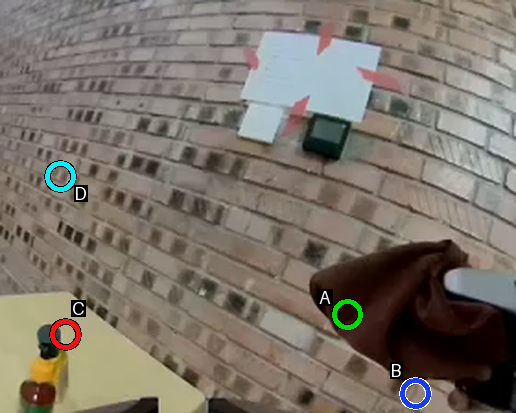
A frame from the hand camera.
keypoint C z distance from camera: 54.1 centimetres
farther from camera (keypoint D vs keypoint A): Keypoint D
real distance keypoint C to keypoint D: 63.4 centimetres
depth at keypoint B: 49.4 centimetres
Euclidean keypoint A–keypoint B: 46.5 centimetres
